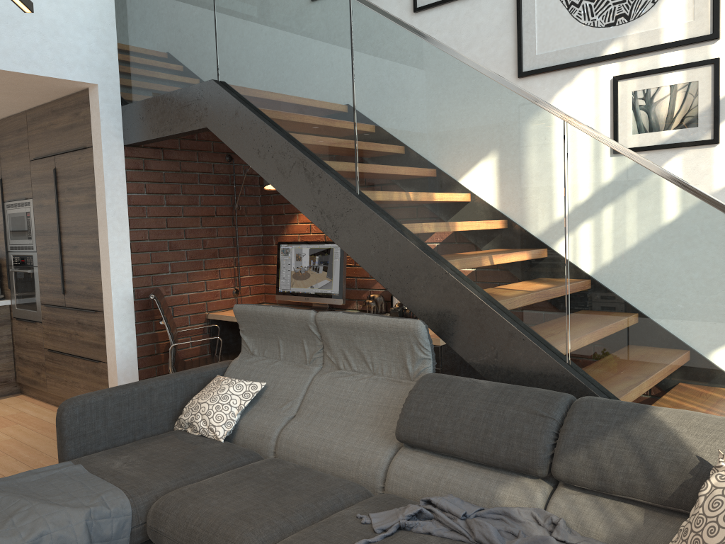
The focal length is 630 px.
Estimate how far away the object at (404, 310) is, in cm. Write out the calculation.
Edge pixels: (390, 314), (417, 317)
Physical size ≈ 18.3 cm
Size in the image = √((417 - 390)² + (317 - 314)²) = 27 px
Distance from the camera = focal length · physical size / size in the image = 630 · 18.3 / 27 = 427.0 cm
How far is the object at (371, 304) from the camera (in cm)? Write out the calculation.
Edge pixels: (359, 308), (387, 308)
Physical size ≈ 19.9 cm
Size in the image = 387 - 359 = 28 px
Distance from the camera = focal length · physical size / size in the image = 630 · 19.9 / 28 = 447.8 cm
